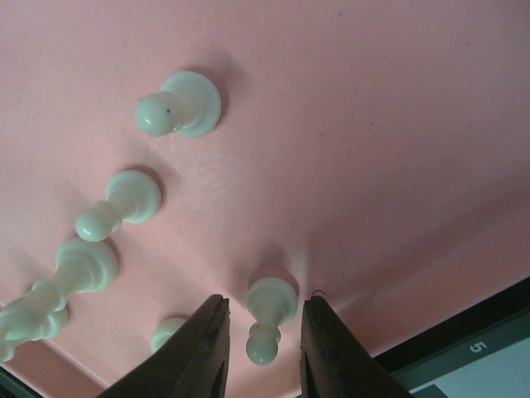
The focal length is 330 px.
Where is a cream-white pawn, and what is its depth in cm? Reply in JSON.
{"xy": [133, 195], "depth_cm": 8.9}
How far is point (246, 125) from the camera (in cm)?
8.2
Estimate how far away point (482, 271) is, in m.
0.08
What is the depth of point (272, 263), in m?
0.10
